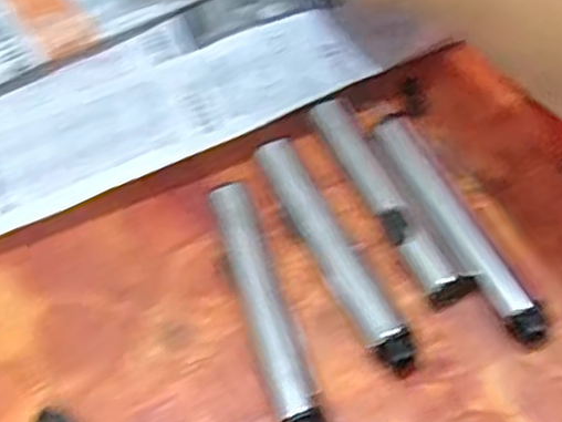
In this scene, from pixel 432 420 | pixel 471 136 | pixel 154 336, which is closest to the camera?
pixel 432 420

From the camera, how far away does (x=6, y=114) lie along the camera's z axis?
0.526 metres

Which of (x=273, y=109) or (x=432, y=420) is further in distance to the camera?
(x=273, y=109)

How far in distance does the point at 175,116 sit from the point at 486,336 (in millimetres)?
226

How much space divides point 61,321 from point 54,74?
181 mm

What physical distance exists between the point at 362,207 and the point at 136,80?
0.564 ft

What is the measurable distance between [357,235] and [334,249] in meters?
0.020

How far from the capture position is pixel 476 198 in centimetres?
46.4

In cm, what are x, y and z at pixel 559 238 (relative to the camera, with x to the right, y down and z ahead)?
(16.3, 1.6, 46.4)

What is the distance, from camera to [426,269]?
434 mm

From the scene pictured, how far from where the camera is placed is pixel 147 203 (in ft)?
1.597

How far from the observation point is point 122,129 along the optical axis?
1.647 feet

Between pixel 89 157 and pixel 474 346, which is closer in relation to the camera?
pixel 474 346

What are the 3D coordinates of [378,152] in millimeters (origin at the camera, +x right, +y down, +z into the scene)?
(58, -35, 478)

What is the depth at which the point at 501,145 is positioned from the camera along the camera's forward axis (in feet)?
1.580

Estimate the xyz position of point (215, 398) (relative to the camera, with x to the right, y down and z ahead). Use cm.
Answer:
(-3.3, 9.6, 42.4)

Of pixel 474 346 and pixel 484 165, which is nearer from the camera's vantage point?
pixel 474 346

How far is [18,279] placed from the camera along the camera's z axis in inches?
18.41

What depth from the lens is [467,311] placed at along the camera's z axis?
429 millimetres

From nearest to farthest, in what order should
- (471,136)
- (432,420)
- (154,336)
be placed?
1. (432,420)
2. (154,336)
3. (471,136)

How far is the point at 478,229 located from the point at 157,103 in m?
0.211

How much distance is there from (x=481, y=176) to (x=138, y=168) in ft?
0.679

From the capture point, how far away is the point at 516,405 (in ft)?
1.330
